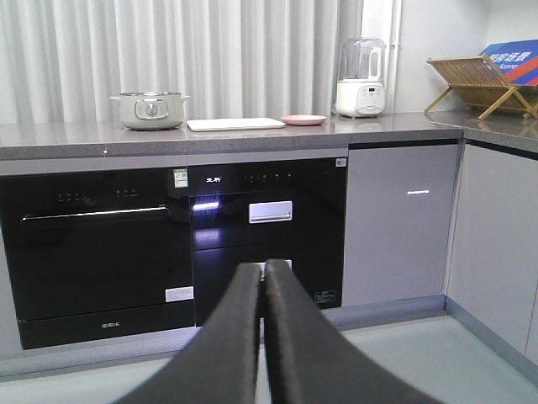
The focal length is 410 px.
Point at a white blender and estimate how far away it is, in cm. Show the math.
Position in the image: (361, 77)
Opposite edges: (338, 77), (382, 77)
Apparent span = 382 - 338 = 44 px
Actual span ≈ 22.1 cm
Depth = focal length · actual span / apparent span = 410 · 22.1 / 44 = 205.9 cm
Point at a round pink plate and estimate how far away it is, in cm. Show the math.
Position in the image: (303, 119)
Opposite edges: (282, 120), (325, 120)
Apparent span = 325 - 282 = 43 px
Actual span ≈ 18.1 cm
Depth = focal length · actual span / apparent span = 410 · 18.1 / 43 = 172.6 cm
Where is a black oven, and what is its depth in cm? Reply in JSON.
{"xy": [101, 252], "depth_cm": 141.6}
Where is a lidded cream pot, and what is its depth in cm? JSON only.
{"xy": [150, 109], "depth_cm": 153.1}
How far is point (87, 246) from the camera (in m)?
1.401
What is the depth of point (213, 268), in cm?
153.1
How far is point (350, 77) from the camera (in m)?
2.042
